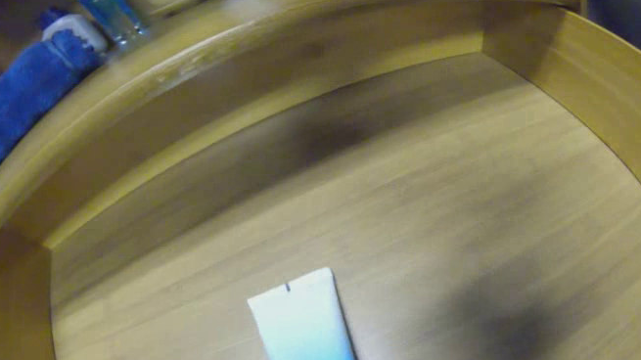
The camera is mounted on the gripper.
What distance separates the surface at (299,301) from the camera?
0.148 m.

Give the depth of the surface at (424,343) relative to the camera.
0.125 m.

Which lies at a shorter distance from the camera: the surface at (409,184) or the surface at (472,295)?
The surface at (472,295).

